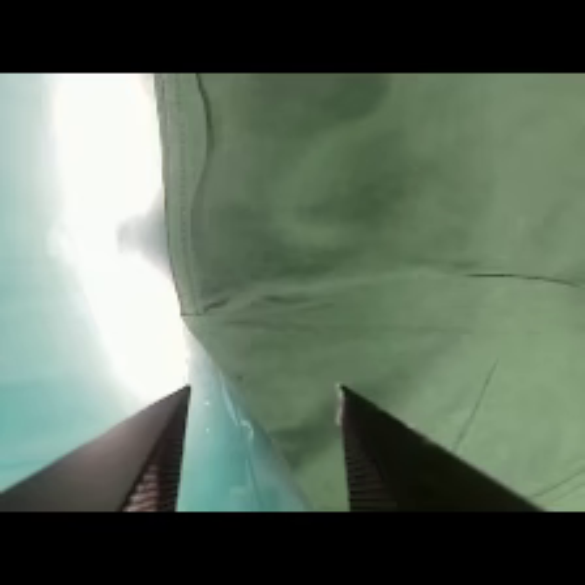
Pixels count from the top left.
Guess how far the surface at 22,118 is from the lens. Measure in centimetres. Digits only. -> 24.6
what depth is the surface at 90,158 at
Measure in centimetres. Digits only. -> 25.3
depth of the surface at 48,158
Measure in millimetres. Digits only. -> 251
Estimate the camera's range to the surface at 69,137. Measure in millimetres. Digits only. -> 250
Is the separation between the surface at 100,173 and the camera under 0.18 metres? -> nope
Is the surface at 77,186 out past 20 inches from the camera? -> nope
